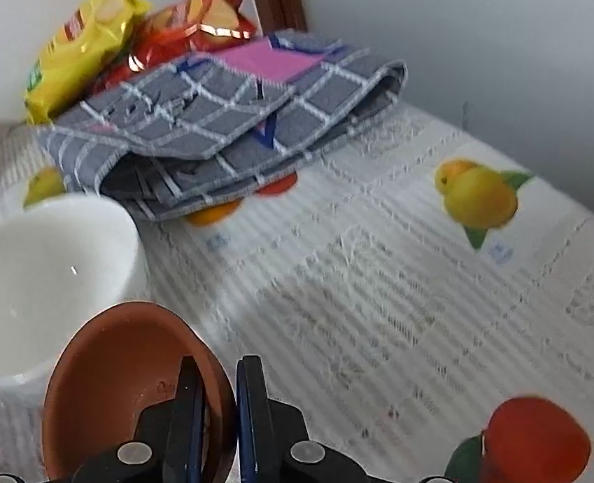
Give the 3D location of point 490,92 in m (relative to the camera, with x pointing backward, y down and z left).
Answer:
(-0.402, -0.155, -0.208)

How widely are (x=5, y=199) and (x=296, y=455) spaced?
0.385 meters

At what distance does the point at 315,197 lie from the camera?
0.280 meters

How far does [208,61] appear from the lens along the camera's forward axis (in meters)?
0.353

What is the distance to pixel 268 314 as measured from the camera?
0.223m

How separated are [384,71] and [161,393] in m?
0.261

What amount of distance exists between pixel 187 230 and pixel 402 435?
182 mm

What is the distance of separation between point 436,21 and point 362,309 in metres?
0.351

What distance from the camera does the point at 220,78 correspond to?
345 mm

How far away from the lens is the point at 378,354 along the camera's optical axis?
199mm

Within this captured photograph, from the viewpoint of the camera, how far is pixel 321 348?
20.5 centimetres

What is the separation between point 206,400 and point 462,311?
0.156m

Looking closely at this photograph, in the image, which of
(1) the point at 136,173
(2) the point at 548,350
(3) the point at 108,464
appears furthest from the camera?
(1) the point at 136,173

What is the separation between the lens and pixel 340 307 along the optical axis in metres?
0.220

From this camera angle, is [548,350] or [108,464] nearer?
[108,464]

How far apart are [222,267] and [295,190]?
0.249 feet

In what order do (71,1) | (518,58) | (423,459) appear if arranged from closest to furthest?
(423,459)
(518,58)
(71,1)

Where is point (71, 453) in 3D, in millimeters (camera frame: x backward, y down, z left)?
(-103, 63, 64)

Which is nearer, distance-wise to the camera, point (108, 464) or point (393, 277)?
point (108, 464)

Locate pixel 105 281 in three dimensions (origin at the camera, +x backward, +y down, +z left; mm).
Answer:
(-213, 21, 102)

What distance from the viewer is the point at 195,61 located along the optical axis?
1.157 ft

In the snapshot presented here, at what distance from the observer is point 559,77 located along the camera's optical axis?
0.318 m

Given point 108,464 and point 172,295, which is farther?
point 172,295
